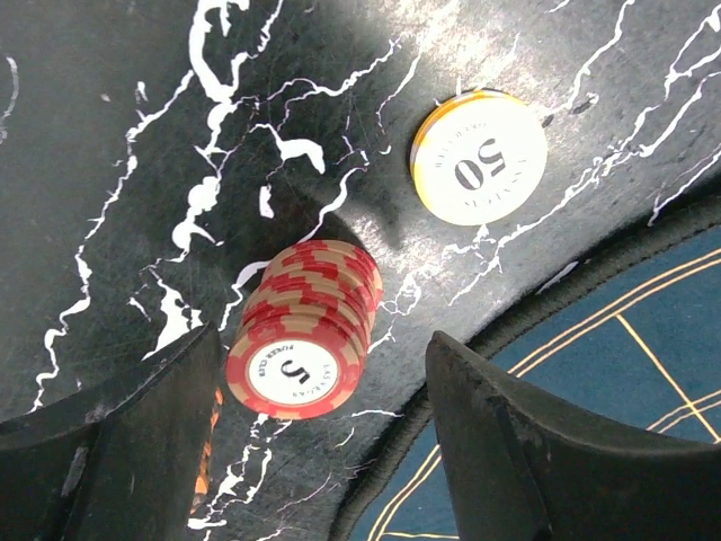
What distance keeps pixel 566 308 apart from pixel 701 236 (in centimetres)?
4.7

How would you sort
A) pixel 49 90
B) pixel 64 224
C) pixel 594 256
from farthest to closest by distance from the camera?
pixel 594 256 → pixel 64 224 → pixel 49 90

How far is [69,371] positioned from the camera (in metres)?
0.184

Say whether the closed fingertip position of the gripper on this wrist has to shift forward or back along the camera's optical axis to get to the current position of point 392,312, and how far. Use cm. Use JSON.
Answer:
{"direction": "forward", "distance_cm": 3.4}

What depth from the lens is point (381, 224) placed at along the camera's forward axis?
0.163m

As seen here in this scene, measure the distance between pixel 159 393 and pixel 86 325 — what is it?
0.321ft

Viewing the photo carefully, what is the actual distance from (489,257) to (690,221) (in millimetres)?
64

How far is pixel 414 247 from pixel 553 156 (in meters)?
0.052

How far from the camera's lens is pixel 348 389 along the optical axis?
14.2 cm

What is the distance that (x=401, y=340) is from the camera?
0.191 metres

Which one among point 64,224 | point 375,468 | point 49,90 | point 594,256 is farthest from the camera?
point 375,468

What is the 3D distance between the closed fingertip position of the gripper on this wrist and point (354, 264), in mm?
25

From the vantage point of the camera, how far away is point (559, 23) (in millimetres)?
135

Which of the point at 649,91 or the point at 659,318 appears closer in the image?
the point at 649,91

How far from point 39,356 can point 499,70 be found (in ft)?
0.622

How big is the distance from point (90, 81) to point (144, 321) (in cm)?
8.4

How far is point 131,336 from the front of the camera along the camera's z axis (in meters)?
0.177

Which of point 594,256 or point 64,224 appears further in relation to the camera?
point 594,256

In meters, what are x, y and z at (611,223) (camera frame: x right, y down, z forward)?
(0.085, -0.016, 0.172)

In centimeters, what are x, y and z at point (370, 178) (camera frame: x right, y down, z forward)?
(0.3, -2.9, 15.4)

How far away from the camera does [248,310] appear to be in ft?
0.466

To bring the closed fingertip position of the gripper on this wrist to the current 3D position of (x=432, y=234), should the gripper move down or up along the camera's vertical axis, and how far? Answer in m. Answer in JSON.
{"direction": "up", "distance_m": 0.031}

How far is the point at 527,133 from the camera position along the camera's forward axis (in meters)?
0.144

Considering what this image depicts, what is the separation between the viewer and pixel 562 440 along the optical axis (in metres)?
0.069

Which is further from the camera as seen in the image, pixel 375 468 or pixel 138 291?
pixel 375 468

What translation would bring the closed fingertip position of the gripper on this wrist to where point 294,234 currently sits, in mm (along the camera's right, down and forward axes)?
(-9, -31, 13)

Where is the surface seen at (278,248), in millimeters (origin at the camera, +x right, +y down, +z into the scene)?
(-28, -7, 163)
